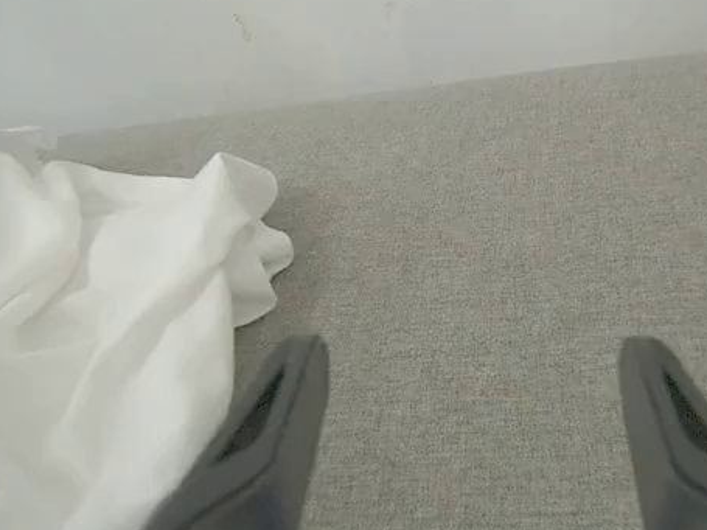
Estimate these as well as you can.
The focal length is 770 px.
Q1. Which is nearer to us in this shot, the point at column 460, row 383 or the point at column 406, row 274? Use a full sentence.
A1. In this photo, of the point at column 460, row 383 and the point at column 406, row 274, the one closer to the camera is the point at column 460, row 383.

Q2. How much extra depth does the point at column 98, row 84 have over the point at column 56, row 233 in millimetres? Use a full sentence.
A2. Compared with the point at column 56, row 233, the point at column 98, row 84 is farther from the lens by 302 mm.

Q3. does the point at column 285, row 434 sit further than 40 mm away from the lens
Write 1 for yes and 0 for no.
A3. 1

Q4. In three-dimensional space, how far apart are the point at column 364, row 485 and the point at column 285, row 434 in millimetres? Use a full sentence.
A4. Measured in 3D, the distance from the point at column 364, row 485 to the point at column 285, row 434 is 142 mm.

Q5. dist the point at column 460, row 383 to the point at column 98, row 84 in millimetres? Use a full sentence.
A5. The distance of the point at column 460, row 383 from the point at column 98, row 84 is about 470 mm.

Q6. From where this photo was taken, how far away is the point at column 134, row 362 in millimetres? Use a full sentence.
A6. From the lens, the point at column 134, row 362 is about 250 mm away.

